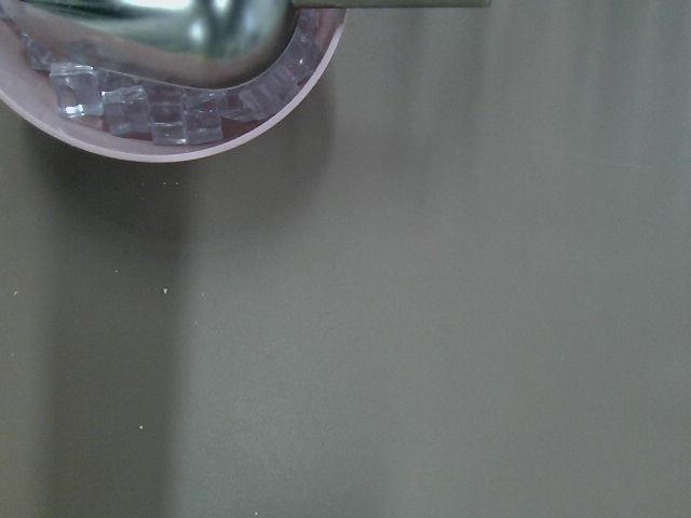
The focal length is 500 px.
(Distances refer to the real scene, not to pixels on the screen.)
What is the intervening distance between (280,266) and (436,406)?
159 mm

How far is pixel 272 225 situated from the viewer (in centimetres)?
35.5

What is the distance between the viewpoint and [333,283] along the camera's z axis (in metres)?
0.36

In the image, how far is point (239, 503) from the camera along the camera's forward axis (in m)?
0.37

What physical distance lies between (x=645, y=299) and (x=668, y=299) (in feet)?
0.07

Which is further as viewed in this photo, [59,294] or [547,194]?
[547,194]

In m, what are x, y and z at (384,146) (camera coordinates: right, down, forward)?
(0.027, -0.080, 0.359)

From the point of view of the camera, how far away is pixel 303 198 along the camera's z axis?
0.36m

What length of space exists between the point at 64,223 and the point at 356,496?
0.29 metres

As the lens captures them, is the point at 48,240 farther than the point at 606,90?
No

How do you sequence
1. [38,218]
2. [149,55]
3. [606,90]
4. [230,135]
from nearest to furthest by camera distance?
[149,55], [230,135], [38,218], [606,90]

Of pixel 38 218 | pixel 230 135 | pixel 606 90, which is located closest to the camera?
pixel 230 135

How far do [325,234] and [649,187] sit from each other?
253 mm

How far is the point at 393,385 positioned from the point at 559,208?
7.22 inches

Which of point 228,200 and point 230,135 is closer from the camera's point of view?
point 230,135

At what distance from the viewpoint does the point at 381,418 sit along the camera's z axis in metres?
0.38

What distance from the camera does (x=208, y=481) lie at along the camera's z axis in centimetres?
36.5

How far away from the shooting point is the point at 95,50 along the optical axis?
26.1 centimetres

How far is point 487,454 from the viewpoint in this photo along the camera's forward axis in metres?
0.39

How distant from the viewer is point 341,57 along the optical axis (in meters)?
0.35

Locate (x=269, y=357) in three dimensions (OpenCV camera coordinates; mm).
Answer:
(-56, 73, 362)

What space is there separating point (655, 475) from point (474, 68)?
0.35 metres

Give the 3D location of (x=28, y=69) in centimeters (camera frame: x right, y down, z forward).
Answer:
(-17.5, -10.4, 27.4)
